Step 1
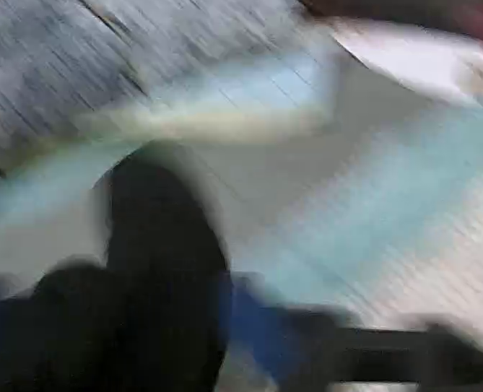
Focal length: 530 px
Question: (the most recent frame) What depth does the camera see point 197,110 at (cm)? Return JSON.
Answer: {"estimate_cm": 54.7}

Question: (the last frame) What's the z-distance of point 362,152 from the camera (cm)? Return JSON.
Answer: {"estimate_cm": 42.0}

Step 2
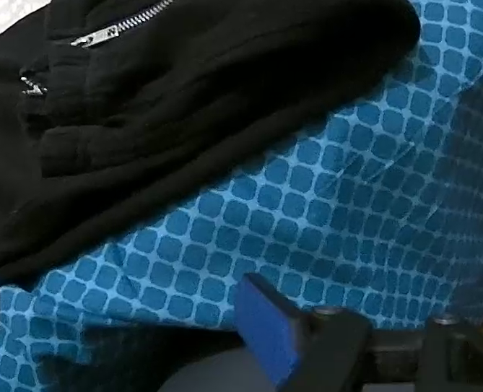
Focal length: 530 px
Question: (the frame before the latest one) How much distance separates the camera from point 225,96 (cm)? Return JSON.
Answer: {"estimate_cm": 55.0}

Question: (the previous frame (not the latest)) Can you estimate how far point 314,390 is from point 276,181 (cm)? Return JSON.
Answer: {"estimate_cm": 35.6}

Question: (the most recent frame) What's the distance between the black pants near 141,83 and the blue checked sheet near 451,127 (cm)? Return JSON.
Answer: {"estimate_cm": 13.8}

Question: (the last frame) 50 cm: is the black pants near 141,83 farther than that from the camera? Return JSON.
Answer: {"estimate": false}

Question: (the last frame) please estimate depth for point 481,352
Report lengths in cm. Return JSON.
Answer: {"estimate_cm": 8.3}

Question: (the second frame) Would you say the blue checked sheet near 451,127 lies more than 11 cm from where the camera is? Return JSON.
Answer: {"estimate": true}

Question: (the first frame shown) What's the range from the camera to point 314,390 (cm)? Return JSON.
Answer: {"estimate_cm": 7.2}

